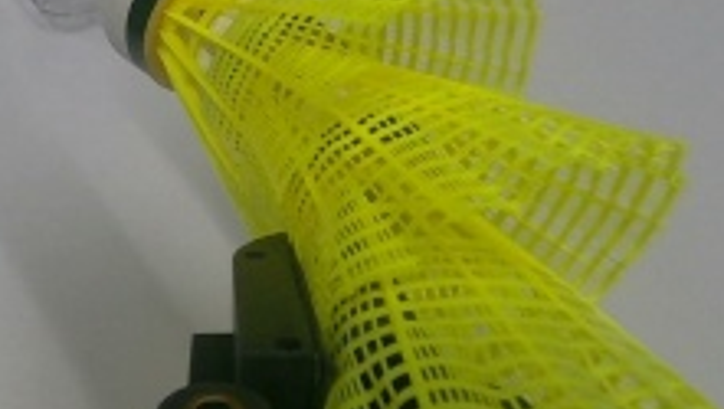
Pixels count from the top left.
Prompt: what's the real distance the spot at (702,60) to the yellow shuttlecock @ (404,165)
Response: 23.2 centimeters

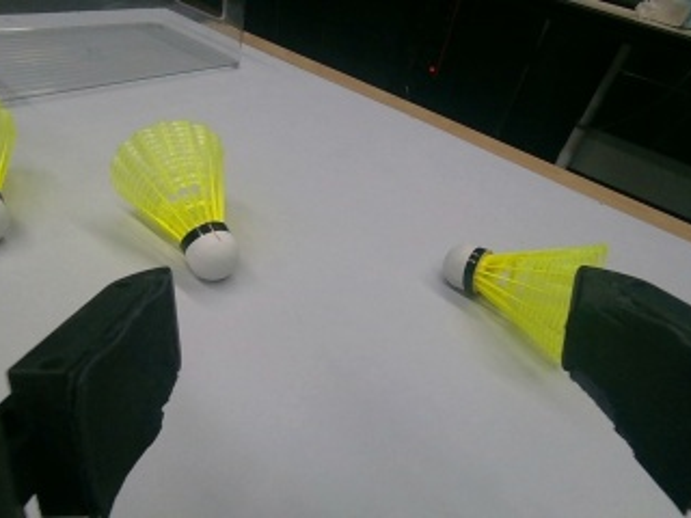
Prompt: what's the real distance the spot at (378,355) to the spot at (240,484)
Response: 8.8 centimeters

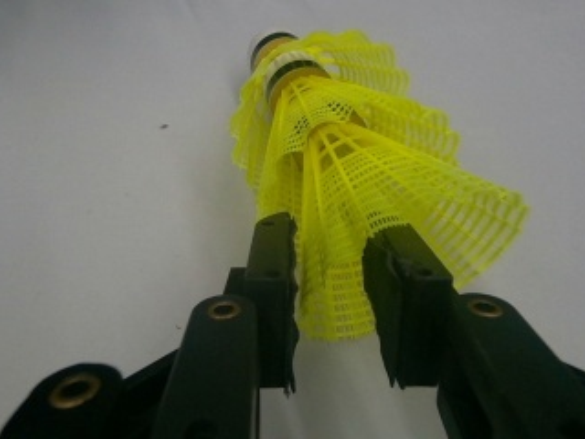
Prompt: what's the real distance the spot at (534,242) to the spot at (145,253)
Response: 14.7 centimeters

